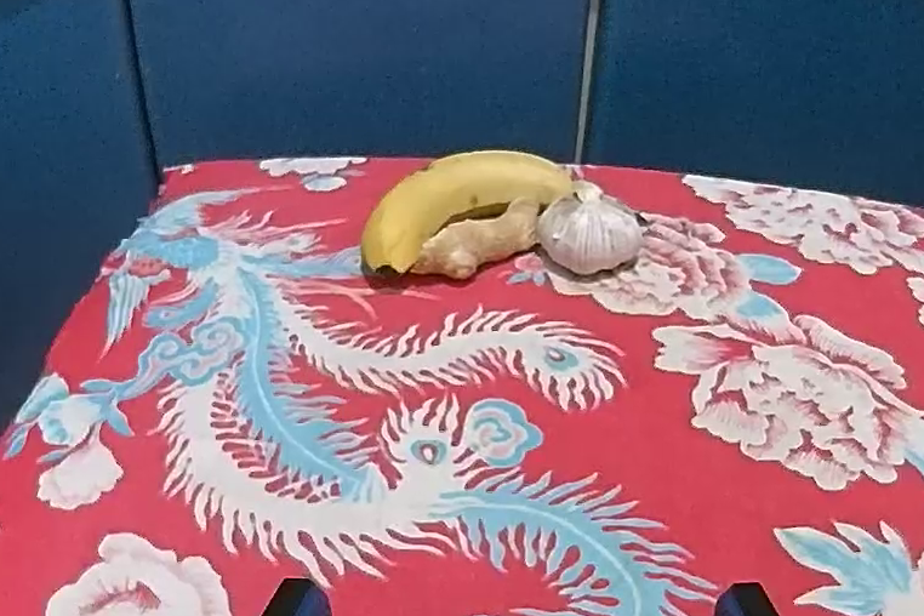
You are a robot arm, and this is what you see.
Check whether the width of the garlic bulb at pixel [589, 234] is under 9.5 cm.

Yes

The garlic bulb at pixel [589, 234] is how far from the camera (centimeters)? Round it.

38 cm

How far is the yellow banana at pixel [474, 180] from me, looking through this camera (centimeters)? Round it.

42 cm

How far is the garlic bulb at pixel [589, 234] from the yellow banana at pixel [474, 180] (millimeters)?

84 mm

